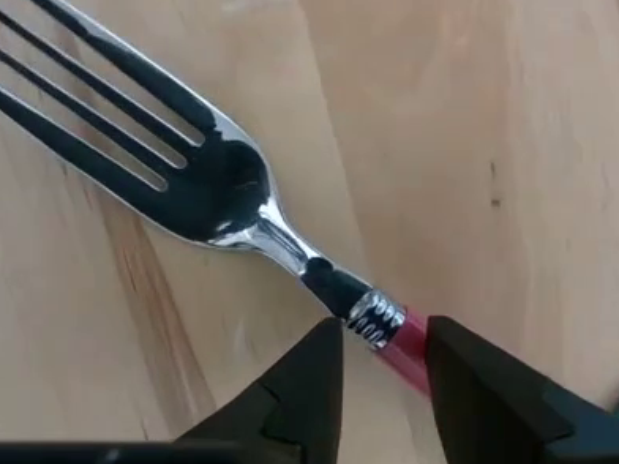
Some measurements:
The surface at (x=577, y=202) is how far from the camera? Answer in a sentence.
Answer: That's 0.120 meters.
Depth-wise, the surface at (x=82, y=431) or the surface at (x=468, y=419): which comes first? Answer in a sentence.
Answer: It looks like the surface at (x=468, y=419) is nearer.
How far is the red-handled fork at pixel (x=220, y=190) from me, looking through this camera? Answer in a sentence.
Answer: It's about 0.109 meters away.
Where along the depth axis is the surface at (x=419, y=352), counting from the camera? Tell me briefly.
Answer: Approximately 0.115 meters.
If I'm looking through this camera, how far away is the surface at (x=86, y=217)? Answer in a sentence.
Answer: Its depth is about 0.108 meters.
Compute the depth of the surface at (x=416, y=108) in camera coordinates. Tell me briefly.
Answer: Somewhere near 0.113 meters.
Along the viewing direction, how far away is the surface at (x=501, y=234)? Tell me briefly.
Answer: About 0.119 meters from the camera.
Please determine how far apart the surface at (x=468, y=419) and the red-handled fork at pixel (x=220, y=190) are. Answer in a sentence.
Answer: It comes to 0.066 meters.
